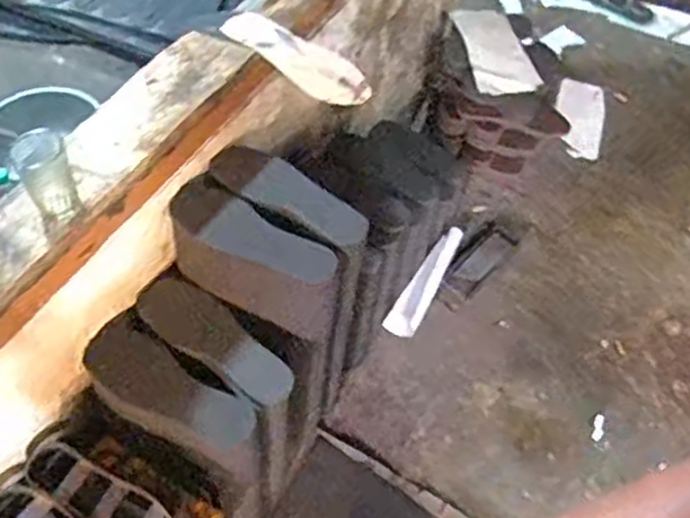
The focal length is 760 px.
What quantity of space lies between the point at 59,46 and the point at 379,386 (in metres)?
1.24

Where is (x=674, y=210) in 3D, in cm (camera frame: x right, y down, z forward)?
(76.8, -11.4, 182.9)

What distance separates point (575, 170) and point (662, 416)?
604 mm

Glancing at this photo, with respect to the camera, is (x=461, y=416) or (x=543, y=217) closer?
(x=461, y=416)

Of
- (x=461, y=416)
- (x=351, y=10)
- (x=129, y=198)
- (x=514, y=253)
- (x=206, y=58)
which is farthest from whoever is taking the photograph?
(x=514, y=253)

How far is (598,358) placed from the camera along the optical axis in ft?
5.25

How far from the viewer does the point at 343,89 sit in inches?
44.74

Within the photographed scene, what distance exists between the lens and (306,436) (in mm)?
1406

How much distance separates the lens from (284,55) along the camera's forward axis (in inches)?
43.96

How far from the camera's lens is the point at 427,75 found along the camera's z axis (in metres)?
1.69

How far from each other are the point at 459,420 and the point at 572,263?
47.0 cm

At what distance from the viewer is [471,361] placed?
5.257ft

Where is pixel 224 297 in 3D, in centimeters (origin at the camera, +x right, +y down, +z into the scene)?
(-18.2, 5.8, 113.4)

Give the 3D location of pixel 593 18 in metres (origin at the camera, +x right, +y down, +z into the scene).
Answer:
(0.695, -0.674, 2.171)

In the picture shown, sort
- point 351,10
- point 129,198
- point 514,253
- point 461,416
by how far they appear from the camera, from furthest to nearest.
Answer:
point 514,253 → point 461,416 → point 351,10 → point 129,198

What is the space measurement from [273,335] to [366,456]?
401 millimetres

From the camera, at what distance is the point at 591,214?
1807 millimetres

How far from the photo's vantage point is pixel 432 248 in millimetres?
1668

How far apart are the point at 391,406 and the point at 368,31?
0.73 metres

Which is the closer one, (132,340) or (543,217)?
(132,340)

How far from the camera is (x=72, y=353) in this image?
104.9 cm

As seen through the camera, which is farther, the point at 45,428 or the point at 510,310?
the point at 510,310

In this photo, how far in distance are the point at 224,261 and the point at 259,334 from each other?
4.87 inches
